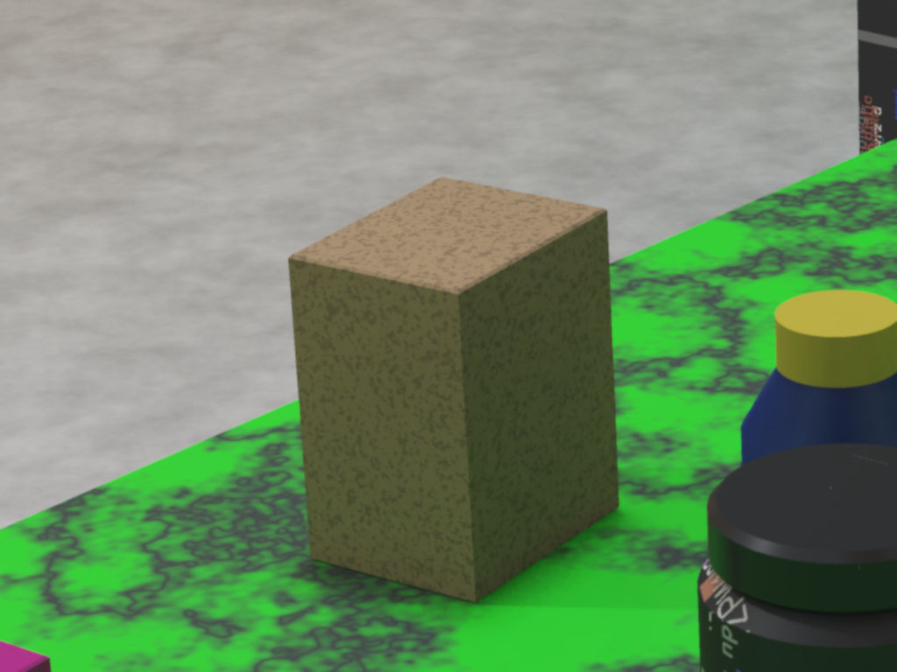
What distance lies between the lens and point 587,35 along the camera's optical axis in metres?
3.540

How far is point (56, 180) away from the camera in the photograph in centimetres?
325.0

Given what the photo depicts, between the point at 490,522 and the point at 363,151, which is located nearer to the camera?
the point at 490,522

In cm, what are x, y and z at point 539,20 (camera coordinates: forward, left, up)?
(358.9, -8.4, 29.3)

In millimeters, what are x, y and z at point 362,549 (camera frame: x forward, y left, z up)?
(1027, 23, -57)

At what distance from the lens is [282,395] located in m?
2.793

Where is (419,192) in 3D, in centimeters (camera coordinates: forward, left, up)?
(104.6, 0.8, 3.9)

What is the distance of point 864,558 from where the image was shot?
0.797 m

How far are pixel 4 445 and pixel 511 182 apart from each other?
615mm

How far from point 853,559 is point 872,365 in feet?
0.412

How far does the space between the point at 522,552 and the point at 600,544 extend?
27mm

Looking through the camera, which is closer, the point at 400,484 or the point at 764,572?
the point at 764,572

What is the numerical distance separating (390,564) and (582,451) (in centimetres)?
6.2

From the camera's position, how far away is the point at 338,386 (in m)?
1.012

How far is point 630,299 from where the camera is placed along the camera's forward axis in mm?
1203

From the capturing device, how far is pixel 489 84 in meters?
3.424

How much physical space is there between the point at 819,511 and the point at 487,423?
195mm

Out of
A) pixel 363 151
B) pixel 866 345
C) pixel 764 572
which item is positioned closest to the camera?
pixel 764 572

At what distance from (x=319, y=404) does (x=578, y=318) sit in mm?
73

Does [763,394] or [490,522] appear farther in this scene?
[490,522]

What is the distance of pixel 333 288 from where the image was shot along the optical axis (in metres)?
1.001

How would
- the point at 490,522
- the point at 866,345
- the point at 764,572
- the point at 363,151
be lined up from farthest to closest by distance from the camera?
the point at 363,151 → the point at 490,522 → the point at 866,345 → the point at 764,572

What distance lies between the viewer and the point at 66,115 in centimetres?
340.9
